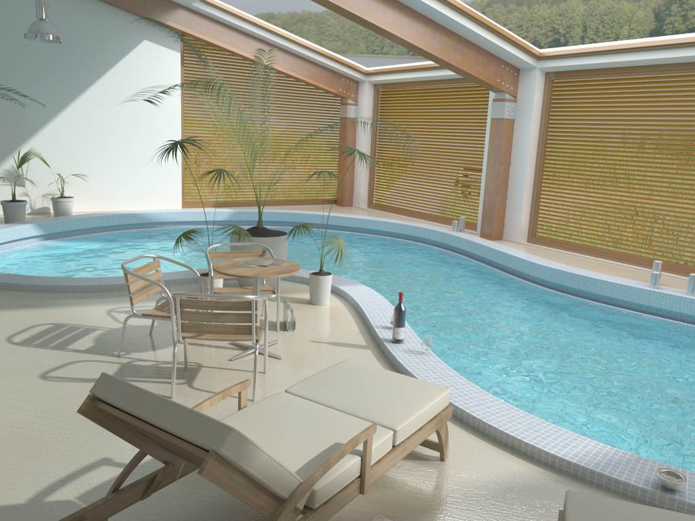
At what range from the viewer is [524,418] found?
3.81 metres

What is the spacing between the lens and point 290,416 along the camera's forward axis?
9.51 ft

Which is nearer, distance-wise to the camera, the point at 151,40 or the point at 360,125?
the point at 151,40

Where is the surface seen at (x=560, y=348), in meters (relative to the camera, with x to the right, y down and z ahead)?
(2.18, 0.90, 6.17)

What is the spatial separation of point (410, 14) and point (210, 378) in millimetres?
6867

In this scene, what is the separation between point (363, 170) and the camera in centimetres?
1484

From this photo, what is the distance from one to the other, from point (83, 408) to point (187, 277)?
15.9 ft

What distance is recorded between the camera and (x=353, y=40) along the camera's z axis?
759 inches

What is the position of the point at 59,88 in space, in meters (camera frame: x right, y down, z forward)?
(-5.44, -3.25, 11.37)

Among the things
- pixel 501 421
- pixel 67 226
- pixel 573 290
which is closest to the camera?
pixel 501 421

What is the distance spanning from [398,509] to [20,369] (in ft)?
9.91

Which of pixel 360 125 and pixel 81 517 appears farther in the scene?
pixel 360 125

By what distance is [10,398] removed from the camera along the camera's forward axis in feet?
12.8

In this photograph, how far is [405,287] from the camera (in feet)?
27.3

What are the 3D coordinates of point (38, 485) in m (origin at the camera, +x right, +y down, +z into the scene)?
(-1.54, 1.12, 3.00)

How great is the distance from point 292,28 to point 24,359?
55.8 ft

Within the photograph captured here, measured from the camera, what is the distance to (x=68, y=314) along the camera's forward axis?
5668mm

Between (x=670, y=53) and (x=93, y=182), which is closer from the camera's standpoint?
(x=670, y=53)

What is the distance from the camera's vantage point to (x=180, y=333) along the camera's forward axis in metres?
4.04

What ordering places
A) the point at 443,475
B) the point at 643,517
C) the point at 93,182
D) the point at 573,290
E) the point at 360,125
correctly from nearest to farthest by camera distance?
the point at 643,517 < the point at 443,475 < the point at 573,290 < the point at 93,182 < the point at 360,125

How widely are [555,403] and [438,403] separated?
2.07 meters

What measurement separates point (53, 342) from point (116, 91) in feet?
27.5

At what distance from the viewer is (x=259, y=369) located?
180 inches
